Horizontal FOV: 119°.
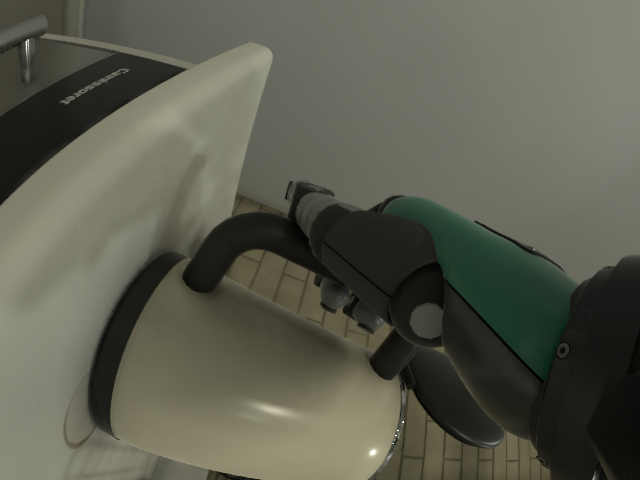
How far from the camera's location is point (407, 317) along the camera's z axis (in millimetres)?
92

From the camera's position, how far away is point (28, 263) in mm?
69

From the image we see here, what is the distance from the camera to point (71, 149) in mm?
96

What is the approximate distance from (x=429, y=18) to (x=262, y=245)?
0.673 metres

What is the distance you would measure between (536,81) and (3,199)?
35.96 inches

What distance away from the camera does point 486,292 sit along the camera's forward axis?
0.237 feet

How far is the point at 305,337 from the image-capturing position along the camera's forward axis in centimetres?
19.6

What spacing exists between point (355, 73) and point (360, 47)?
0.222 ft

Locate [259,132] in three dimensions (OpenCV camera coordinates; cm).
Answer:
(-17.1, -30.4, 82.7)

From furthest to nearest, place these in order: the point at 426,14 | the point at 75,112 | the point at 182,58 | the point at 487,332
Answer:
the point at 182,58
the point at 426,14
the point at 75,112
the point at 487,332

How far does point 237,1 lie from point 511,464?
153.3 centimetres

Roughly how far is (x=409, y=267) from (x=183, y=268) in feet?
0.496

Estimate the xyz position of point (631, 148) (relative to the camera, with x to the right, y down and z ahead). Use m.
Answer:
(0.939, -0.276, 0.559)

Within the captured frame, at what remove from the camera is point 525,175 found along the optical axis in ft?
2.427

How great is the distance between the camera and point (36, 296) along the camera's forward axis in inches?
2.93

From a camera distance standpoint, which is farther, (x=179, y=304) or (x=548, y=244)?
(x=548, y=244)

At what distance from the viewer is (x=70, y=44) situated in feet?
0.774

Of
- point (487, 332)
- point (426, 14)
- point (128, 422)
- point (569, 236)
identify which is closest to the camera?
point (487, 332)

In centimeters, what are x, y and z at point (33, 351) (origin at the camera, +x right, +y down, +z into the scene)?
(-10.8, 4.2, 7.5)

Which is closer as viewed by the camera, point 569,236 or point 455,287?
point 455,287

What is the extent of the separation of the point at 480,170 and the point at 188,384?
85.8cm

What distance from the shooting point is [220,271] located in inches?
6.91

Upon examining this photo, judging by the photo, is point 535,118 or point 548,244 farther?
point 548,244
